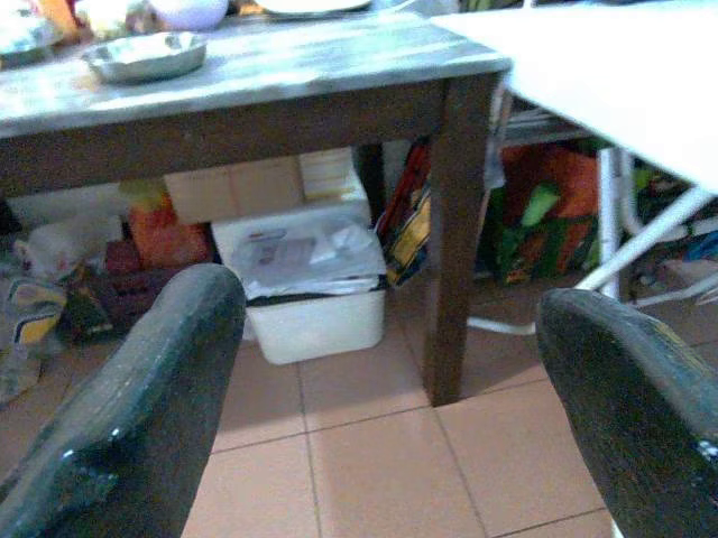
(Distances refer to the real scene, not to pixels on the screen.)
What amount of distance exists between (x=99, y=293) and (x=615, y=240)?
113.6 cm

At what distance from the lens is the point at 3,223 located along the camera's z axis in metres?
1.197

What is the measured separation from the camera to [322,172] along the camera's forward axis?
43.37 inches

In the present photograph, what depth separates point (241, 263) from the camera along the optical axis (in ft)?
3.238

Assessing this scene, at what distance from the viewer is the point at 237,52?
0.630 metres

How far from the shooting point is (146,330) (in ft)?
0.236

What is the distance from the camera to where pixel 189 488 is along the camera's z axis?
7.5 cm

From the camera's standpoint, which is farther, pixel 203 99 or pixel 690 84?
pixel 203 99

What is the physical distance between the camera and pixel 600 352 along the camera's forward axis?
0.080 m

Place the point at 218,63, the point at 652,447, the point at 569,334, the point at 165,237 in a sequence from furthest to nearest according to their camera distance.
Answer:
the point at 165,237, the point at 218,63, the point at 569,334, the point at 652,447

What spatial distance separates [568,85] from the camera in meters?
0.464

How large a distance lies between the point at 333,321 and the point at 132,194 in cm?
55.8

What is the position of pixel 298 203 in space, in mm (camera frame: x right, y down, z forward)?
(-157, -159, 1110)

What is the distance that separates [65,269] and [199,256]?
1.011ft

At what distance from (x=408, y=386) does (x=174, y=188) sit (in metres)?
0.683

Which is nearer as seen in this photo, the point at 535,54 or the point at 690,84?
the point at 690,84

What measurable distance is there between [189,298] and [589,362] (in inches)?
2.89

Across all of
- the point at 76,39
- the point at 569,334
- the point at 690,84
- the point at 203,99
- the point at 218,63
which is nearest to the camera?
the point at 569,334

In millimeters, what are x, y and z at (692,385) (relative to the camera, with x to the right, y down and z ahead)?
(46, 16, 64)

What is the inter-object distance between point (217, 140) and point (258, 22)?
409 millimetres

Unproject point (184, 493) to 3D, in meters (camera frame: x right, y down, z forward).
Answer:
(-0.029, 0.037, 0.074)

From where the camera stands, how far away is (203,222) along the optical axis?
1125 mm

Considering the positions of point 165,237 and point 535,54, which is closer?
point 535,54
